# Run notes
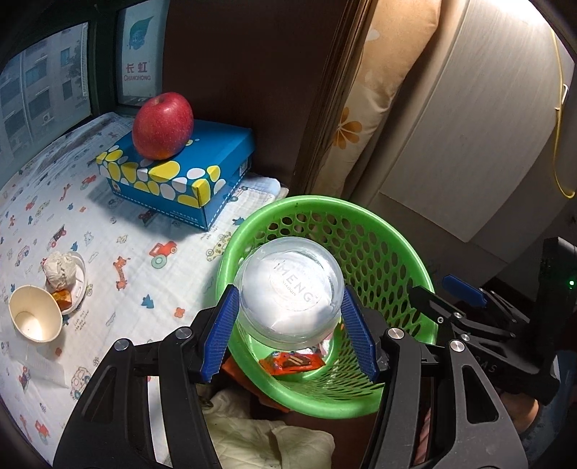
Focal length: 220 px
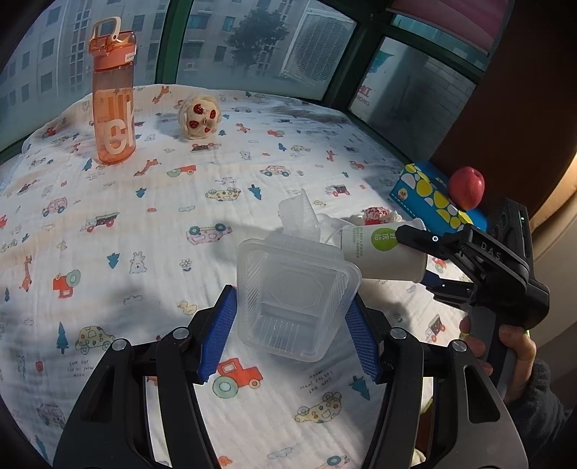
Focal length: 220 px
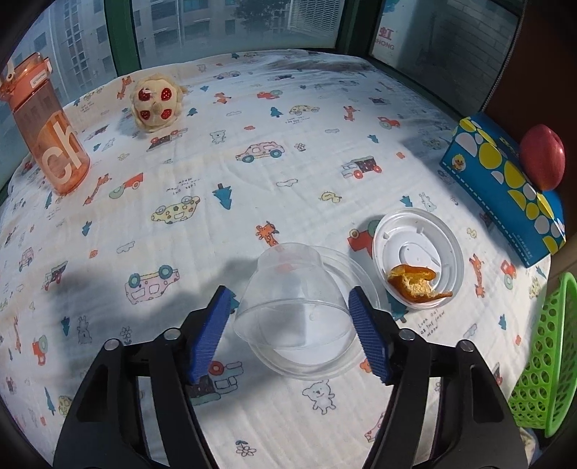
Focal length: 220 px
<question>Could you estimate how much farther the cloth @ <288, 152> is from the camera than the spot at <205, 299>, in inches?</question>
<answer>3.4</answer>
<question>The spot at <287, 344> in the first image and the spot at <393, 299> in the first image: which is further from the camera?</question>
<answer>spot at <393, 299> in the first image</answer>
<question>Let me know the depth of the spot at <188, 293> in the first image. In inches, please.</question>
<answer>9.1</answer>
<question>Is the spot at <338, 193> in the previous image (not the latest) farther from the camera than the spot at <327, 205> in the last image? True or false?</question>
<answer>True</answer>
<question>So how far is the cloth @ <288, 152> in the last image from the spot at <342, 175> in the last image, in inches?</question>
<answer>2.6</answer>
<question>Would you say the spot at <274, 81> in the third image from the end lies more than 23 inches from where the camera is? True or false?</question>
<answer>False</answer>
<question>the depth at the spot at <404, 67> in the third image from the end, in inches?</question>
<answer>15.1</answer>
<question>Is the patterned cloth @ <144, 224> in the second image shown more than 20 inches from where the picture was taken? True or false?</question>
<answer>False</answer>
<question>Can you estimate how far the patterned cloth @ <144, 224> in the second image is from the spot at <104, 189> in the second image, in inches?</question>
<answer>4.2</answer>
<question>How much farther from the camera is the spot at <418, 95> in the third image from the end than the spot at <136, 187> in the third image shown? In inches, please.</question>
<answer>8.2</answer>
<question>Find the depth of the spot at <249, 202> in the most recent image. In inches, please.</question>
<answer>7.8</answer>
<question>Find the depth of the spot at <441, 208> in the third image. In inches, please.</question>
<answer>8.5</answer>
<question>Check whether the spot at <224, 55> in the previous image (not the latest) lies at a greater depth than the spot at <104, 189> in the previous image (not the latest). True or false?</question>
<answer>True</answer>
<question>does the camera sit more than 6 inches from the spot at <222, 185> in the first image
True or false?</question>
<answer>True</answer>
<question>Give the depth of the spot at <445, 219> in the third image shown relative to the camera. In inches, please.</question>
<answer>8.3</answer>
